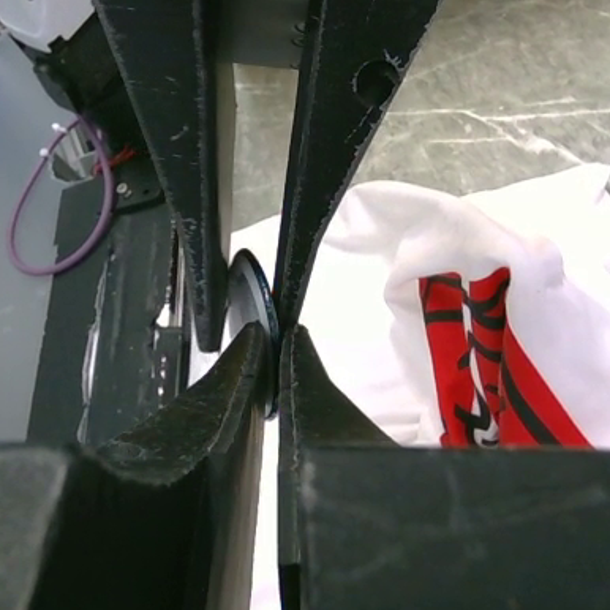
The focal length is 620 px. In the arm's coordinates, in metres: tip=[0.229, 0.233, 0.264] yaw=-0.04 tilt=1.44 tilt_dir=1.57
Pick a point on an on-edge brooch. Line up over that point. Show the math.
On-edge brooch: pixel (248, 282)
Going straight down, the gripper lands at: (437, 517)
Offset right in the image ≈ -0.002 m
Offset up in the image ≈ 0.012 m
Image right, in the arm's axes = (cos(yaw), sin(yaw)) = (cos(-0.04), sin(-0.04)) = (0.999, -0.040)
Image up, in the arm's axes = (-sin(yaw), cos(yaw)) = (0.040, 0.999)
Move = offset right · image right + offset up · image up = -0.002 · (0.999, -0.040) + 0.012 · (0.040, 0.999) = (-0.002, 0.012) m
New position = tip + move = (0.229, 0.233) + (-0.002, 0.012) = (0.227, 0.245) m
Distance to move = √((-0.002)² + 0.012²) = 0.012 m
Already lined up (within 0.02 m)? 0.012 < 0.02, so yes
